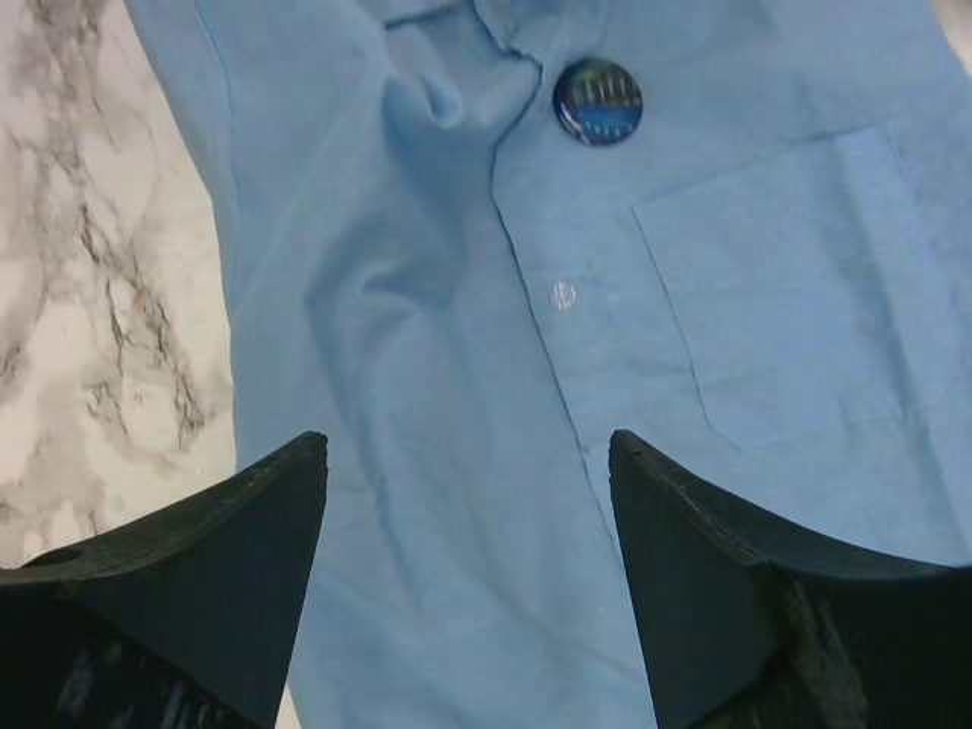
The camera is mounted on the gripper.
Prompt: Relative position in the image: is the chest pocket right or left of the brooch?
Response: Right

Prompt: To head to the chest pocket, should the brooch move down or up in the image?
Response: Down

